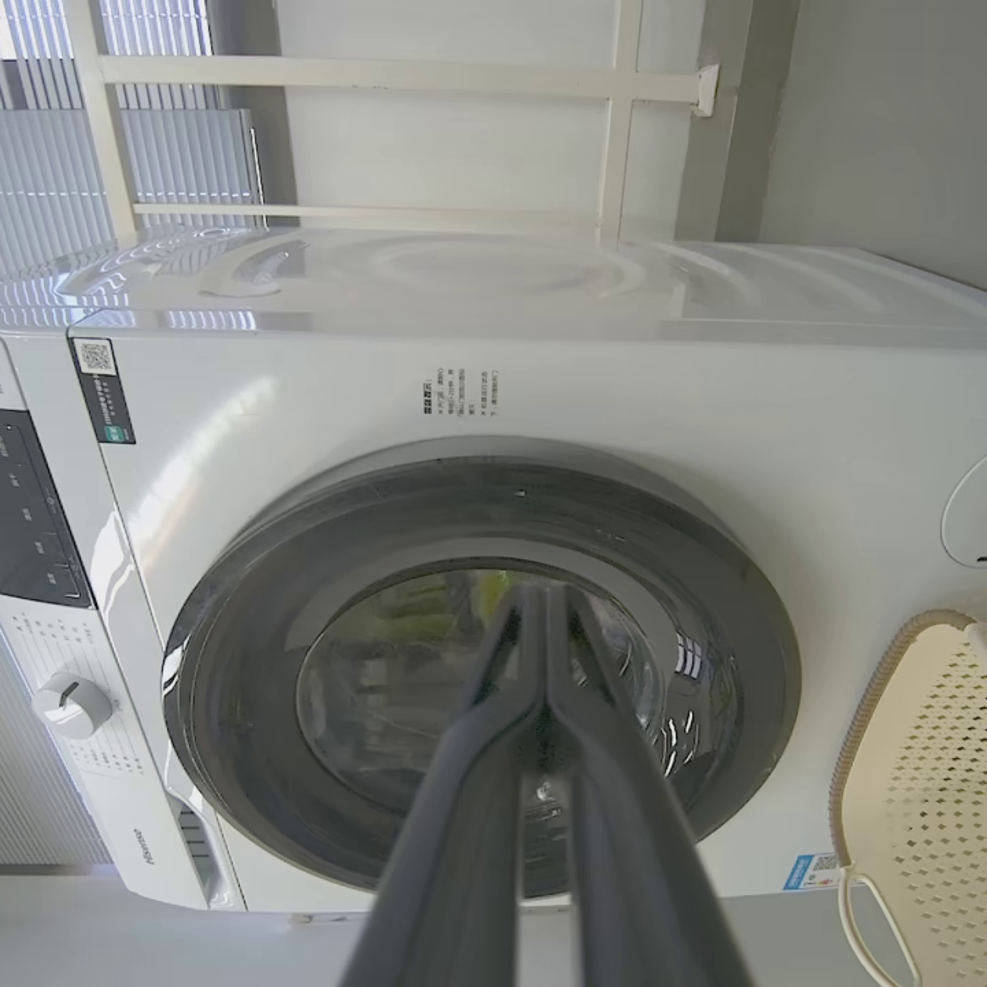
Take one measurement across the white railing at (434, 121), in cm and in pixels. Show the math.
True span ≈ 74.1 cm
Edges: (89, 121), (631, 121)
Span in pixels = 631 - 89 = 542 px
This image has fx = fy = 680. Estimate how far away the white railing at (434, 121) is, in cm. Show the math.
Depth = focal length * true span / span in pixels = 680 * 74.1 / 542 = 93.0 cm
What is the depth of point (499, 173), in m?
1.018
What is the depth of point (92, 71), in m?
0.873
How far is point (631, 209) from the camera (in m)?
1.031
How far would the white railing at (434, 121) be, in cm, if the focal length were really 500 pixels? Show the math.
Depth = focal length * true span / span in pixels = 500 * 74.1 / 542 = 68.4 cm
